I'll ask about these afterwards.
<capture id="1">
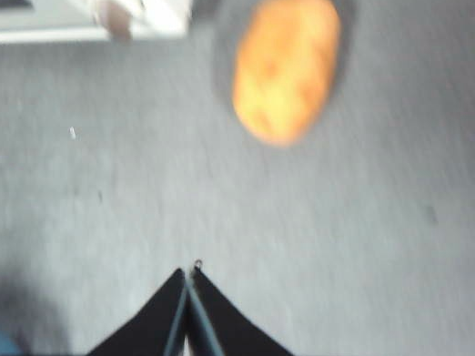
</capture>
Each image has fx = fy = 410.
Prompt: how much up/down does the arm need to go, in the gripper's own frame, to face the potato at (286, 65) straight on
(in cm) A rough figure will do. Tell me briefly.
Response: Around 6 centimetres up, I think.

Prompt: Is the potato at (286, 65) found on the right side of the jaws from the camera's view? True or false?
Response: True

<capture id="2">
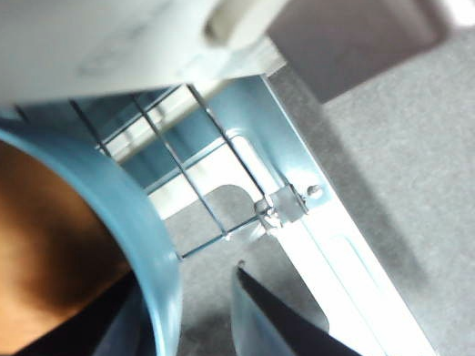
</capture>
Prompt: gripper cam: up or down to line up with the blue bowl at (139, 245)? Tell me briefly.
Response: Go up to aim at the blue bowl at (139, 245).

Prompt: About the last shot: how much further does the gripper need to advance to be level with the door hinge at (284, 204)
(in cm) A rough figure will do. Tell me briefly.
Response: Estimated 5 centimetres.

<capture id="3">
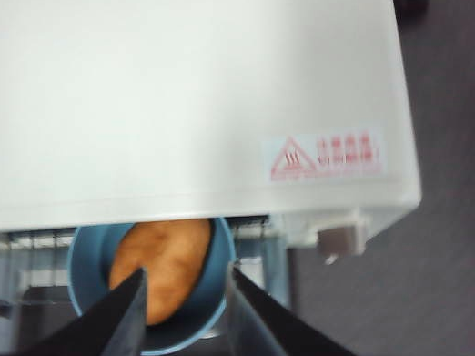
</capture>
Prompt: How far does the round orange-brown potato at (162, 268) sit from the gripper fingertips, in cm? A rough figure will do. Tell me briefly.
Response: 14 centimetres in a straight line.

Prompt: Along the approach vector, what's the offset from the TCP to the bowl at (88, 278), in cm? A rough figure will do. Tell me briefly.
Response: Still 14 centimetres.

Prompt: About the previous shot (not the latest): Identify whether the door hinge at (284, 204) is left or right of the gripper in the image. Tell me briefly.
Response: Should be right.

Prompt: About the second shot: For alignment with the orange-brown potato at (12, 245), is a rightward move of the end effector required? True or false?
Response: False

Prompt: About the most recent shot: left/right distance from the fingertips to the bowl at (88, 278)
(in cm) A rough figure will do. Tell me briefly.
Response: Something like 7 centimetres left.

